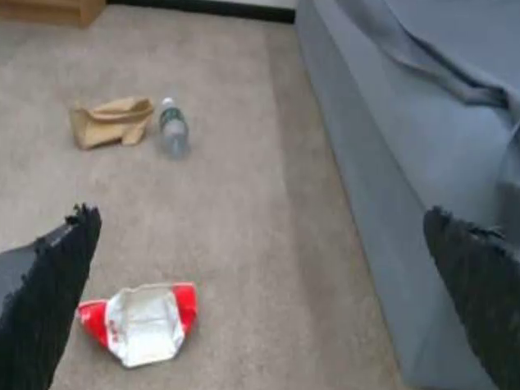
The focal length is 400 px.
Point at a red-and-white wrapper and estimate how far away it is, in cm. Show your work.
Position in the image: (143, 321)
Opposite edges: (91, 336), (196, 313)
Size in the image = √((196 - 91)² + (336 - 313)²) = 107 px
Real size ≈ 13.8 cm
Distance from the camera = focal length · real size / size in the image = 400 · 13.8 / 107 = 51.6 cm
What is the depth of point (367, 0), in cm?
70.6
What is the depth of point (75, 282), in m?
0.100
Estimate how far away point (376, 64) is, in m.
0.622
